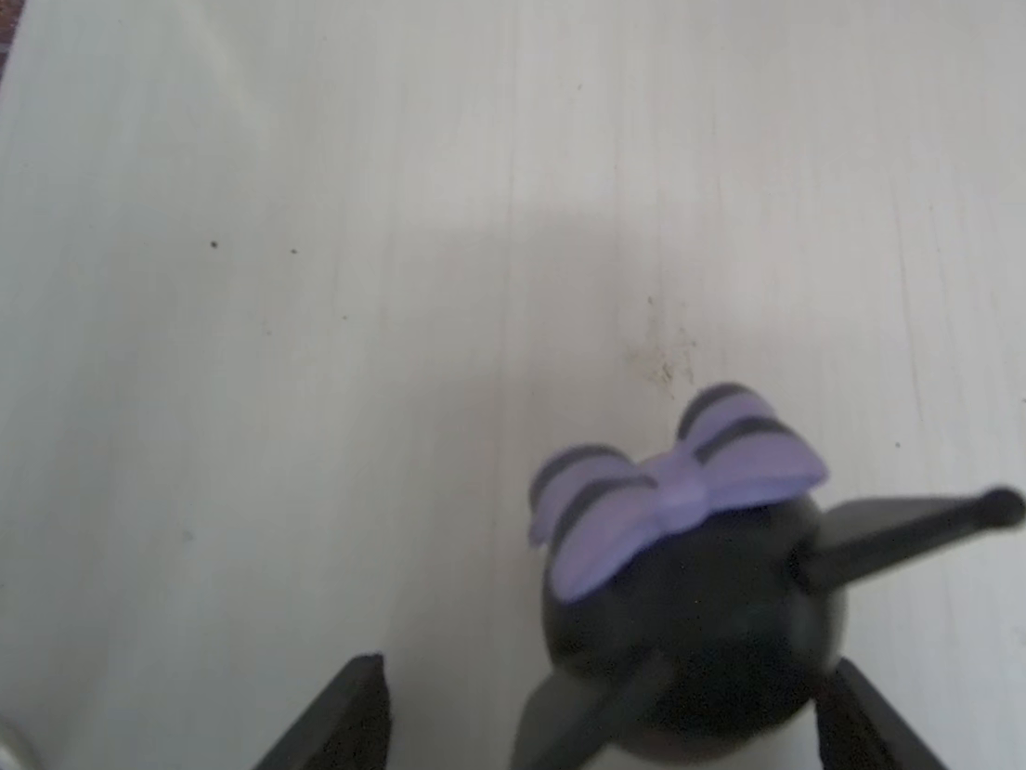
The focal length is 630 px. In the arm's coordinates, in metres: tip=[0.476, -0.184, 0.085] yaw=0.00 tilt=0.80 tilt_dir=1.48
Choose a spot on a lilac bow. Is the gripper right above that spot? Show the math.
Lilac bow: pixel (679, 491)
Spot straight below the gripper: (608, 693)
Offset right in the picture ≈ 0.003 m
Offset up in the picture ≈ 0.023 m
Picture right, in the arm's axes = (cos(yaw), sin(yaw)) = (cos(0.00), sin(0.00)) = (1.000, 0.000)
Picture up, in the arm's axes = (-sin(yaw), cos(yaw)) = (0.000, 1.000)
Move = offset right × picture right + offset up × picture up = 0.003 × (1.000, 0.000) + 0.023 × (0.000, 1.000) = (0.003, 0.023) m
New position = tip + move = (0.476, -0.184) + (0.003, 0.023) = (0.479, -0.161) m
Distance to move = √(0.003² + 0.023²) = 0.023 m
Lined up (within 0.02 m)? 0.023 ≥ 0.02, so no
